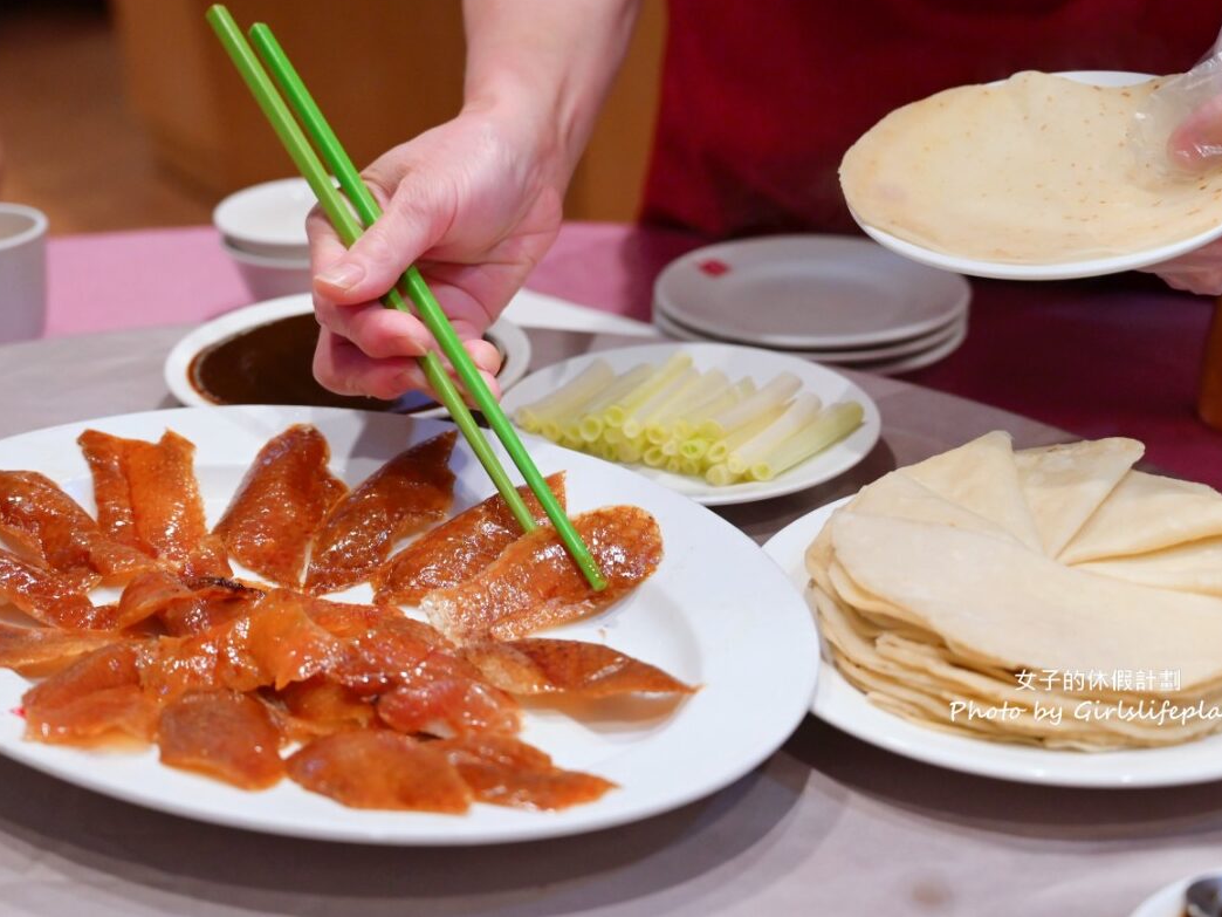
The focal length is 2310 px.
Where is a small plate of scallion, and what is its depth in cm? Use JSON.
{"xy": [704, 416], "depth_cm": 93.6}
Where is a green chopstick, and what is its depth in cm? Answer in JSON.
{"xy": [410, 276], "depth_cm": 86.1}
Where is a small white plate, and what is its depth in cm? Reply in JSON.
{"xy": [1089, 262], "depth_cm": 79.3}
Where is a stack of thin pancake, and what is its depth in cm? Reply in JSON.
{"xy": [1055, 600], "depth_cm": 74.2}
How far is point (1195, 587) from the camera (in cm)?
75.1
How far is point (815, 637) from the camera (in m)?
0.750
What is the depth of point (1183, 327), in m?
1.071
